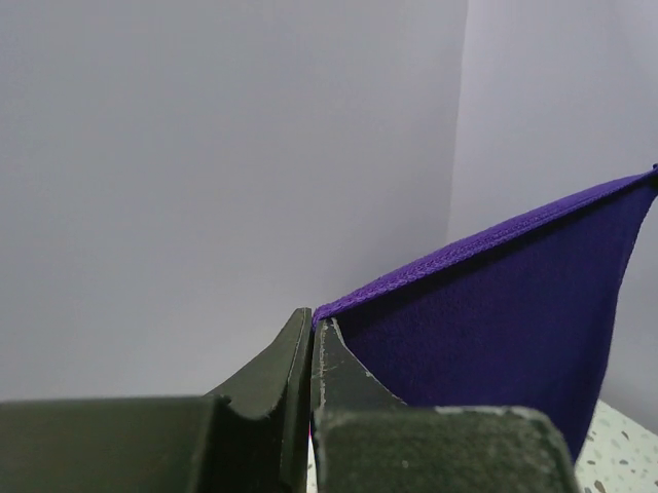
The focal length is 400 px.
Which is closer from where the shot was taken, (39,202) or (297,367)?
(297,367)

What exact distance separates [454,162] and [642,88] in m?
0.422

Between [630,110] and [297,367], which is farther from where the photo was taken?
[630,110]

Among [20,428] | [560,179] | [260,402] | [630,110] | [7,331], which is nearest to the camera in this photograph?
[20,428]

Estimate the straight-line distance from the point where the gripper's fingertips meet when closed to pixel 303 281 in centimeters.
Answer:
74.8

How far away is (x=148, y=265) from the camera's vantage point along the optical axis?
68.0cm

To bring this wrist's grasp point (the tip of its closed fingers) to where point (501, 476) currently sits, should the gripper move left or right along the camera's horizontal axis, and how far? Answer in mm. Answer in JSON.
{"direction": "right", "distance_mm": 21}

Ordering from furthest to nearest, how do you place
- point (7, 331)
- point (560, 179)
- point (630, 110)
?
point (560, 179)
point (630, 110)
point (7, 331)

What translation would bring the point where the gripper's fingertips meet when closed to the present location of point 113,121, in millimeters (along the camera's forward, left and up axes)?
(424, 312, 209)

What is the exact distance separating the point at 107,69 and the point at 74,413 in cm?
64.6

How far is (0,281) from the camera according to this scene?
22.32 inches

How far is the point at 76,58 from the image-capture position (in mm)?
522

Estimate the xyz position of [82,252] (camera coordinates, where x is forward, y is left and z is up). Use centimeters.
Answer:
(61.3, 39.1, -0.4)

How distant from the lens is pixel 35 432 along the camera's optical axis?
0.104 feet

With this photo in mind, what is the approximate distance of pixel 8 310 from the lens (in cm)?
58.5

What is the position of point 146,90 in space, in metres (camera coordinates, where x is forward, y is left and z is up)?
(0.581, 0.277, 0.233)

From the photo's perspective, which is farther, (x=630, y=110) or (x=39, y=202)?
(x=630, y=110)

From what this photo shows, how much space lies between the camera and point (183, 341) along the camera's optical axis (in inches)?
30.50

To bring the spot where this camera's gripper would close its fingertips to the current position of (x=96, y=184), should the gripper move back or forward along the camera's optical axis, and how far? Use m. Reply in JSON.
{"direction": "forward", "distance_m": 0.441}

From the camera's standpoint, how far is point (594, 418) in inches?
32.24

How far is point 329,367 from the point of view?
9.0cm

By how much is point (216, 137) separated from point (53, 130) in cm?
22.5

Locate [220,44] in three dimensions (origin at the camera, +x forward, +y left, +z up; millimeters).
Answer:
(615, 178, 318)

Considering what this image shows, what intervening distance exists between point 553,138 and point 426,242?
0.401m

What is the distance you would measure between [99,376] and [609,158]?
1.012m

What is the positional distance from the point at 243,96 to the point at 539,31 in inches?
23.09

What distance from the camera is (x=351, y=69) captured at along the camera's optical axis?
76.0 centimetres
